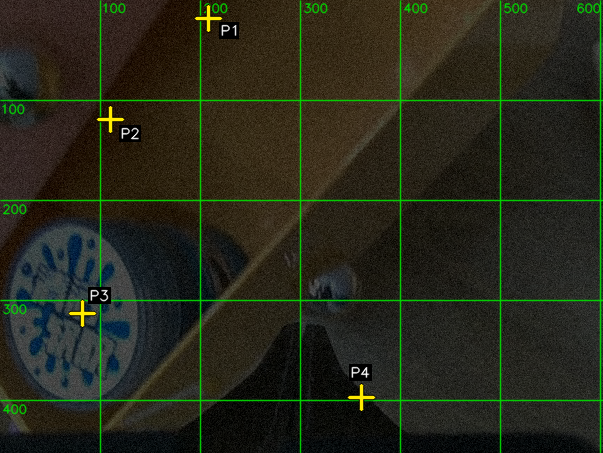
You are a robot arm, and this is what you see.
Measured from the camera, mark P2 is 26.9 cm away.
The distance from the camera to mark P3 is 19.1 cm.
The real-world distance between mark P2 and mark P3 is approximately 11.3 cm.
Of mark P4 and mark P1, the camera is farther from mark P1.
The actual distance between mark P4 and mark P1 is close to 21.1 cm.
